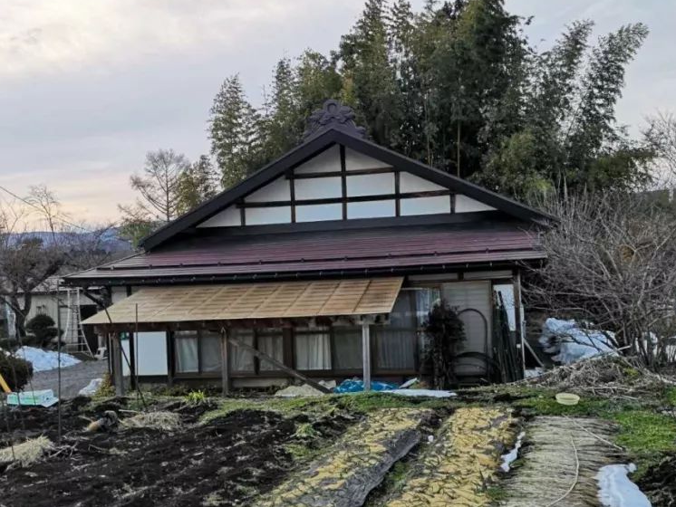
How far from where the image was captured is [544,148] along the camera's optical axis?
14.8 meters

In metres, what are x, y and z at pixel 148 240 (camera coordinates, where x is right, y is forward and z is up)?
(-3.02, 11.07, 0.21)

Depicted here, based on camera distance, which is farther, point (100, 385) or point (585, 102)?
point (585, 102)

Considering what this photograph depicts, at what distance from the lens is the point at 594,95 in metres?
15.9

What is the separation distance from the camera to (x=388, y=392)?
23.5 ft

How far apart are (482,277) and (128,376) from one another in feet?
16.7

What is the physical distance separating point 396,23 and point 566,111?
5.16 m

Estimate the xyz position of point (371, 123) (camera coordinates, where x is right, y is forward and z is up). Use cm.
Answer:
(77, 1655, 304)

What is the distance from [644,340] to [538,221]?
8.89 ft

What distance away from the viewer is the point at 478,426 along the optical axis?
531 centimetres

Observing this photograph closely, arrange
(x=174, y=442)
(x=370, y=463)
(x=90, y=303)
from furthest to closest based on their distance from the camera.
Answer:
(x=90, y=303) > (x=174, y=442) > (x=370, y=463)

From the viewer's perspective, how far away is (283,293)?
8.75 meters

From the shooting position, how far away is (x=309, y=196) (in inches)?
435

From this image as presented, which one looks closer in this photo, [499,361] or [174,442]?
[174,442]

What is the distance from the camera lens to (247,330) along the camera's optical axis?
9350 millimetres

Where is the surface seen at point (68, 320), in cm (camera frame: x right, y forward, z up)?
(-850, 2183, -213)

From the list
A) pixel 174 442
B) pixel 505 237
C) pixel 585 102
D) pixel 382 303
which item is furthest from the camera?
pixel 585 102

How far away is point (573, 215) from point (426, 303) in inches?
84.8

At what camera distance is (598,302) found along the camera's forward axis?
28.1ft

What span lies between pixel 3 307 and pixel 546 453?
18.7 metres

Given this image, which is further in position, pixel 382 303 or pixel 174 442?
pixel 382 303

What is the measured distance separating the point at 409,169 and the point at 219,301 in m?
3.61

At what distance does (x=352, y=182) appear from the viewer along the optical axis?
10.9 m
